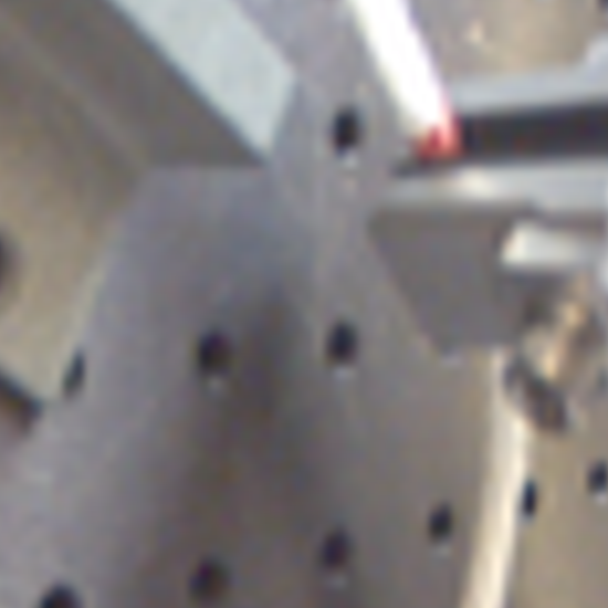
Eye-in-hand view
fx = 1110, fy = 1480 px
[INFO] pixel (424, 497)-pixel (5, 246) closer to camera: Pixel (5, 246).
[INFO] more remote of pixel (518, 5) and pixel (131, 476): Pixel (518, 5).
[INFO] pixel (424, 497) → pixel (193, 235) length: 59 millimetres.
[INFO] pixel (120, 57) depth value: 118 millimetres.
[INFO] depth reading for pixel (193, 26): 114 millimetres.
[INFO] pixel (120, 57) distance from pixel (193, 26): 9 millimetres.
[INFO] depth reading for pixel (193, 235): 150 millimetres.
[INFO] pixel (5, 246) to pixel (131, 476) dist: 31 millimetres.
